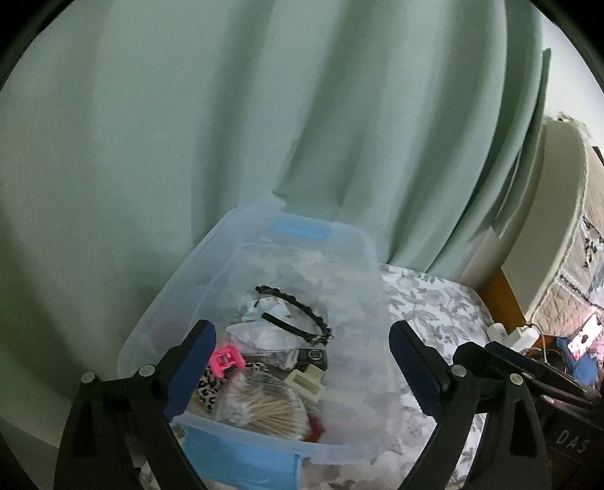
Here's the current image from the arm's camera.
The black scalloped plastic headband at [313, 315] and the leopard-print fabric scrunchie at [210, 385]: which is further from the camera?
the black scalloped plastic headband
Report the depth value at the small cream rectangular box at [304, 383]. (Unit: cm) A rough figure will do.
28 centimeters
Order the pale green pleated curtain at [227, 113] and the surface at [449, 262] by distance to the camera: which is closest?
the pale green pleated curtain at [227, 113]
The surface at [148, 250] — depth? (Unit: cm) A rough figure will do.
30 centimeters
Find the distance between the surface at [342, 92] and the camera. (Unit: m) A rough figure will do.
0.32 meters
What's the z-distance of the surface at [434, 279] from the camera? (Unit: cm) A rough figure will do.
55 centimeters
